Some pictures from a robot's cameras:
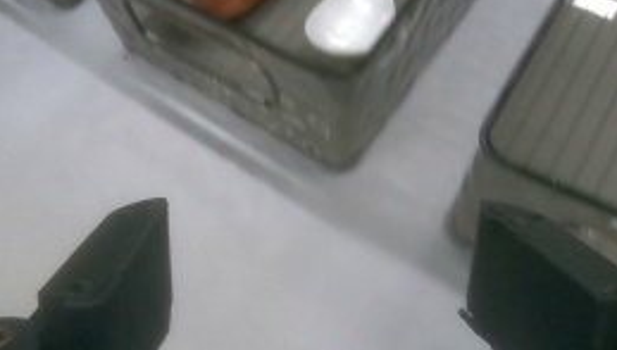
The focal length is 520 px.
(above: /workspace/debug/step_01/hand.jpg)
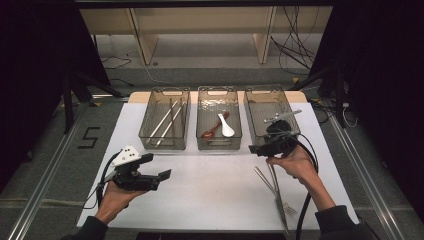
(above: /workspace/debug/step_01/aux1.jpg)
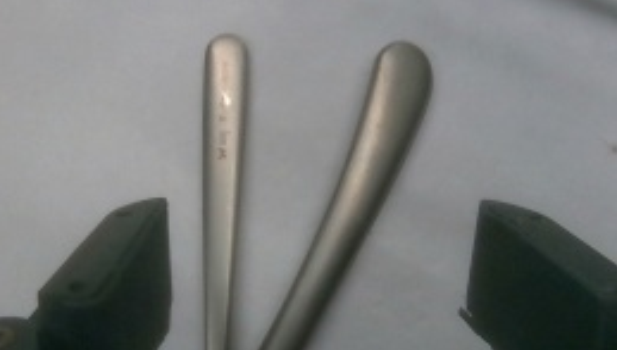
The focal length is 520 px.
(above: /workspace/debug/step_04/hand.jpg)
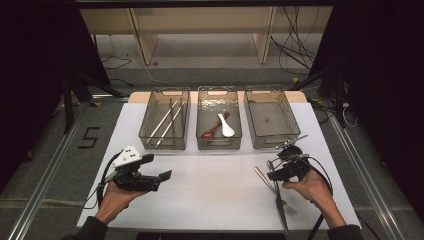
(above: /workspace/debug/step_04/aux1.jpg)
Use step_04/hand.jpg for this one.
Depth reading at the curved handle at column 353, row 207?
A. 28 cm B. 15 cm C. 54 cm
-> B
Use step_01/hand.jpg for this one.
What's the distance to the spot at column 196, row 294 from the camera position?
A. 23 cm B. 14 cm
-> A
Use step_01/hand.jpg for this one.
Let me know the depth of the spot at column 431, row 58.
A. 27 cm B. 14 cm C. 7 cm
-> A
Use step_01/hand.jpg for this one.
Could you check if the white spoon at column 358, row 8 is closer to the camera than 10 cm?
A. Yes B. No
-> B
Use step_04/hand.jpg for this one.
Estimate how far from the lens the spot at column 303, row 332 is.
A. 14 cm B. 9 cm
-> A
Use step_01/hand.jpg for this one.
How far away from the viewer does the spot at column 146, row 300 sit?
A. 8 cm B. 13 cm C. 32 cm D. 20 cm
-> A
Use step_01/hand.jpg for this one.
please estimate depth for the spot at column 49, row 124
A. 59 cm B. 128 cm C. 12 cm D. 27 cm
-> D
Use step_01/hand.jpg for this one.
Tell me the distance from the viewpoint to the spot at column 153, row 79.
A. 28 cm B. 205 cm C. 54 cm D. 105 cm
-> A
